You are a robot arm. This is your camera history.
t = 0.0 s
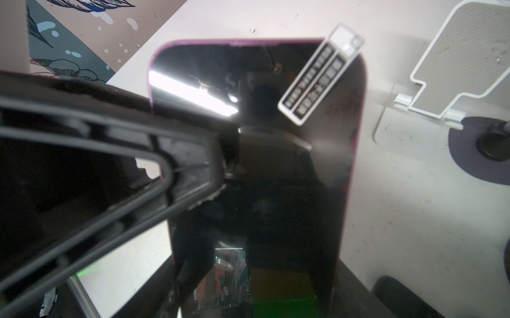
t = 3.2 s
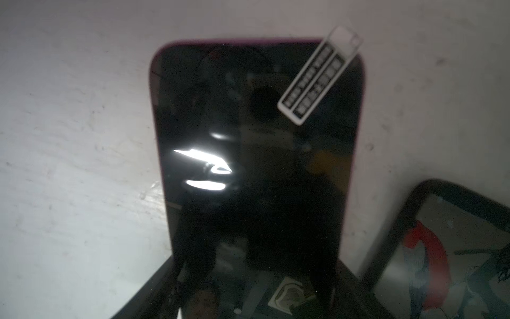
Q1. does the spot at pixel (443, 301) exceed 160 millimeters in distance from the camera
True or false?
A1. false

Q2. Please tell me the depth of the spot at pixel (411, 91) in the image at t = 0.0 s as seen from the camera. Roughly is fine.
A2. around 259 millimeters

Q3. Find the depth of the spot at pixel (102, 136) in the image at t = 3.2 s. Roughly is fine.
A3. around 86 millimeters

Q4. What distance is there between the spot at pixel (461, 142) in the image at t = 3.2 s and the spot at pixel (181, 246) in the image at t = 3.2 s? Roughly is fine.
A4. around 139 millimeters

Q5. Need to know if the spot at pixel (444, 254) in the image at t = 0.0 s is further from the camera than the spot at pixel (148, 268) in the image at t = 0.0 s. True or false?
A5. false

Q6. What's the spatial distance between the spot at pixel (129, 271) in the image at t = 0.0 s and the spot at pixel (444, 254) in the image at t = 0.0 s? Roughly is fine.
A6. around 380 millimeters

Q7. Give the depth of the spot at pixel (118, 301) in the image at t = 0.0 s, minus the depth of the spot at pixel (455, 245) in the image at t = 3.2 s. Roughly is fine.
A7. 148 millimeters

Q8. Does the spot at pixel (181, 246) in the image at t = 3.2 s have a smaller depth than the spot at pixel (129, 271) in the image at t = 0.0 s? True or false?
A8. true

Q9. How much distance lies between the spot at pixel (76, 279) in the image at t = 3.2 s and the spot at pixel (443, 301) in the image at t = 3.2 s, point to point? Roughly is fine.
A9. around 195 millimeters

